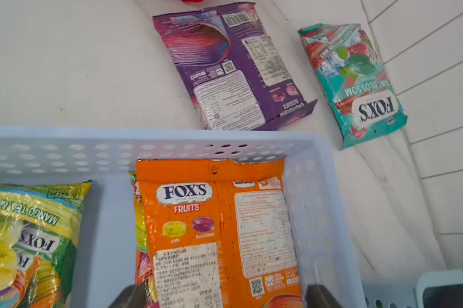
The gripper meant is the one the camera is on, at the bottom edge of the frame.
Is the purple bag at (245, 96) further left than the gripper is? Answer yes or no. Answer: no
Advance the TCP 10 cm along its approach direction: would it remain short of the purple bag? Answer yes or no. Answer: yes
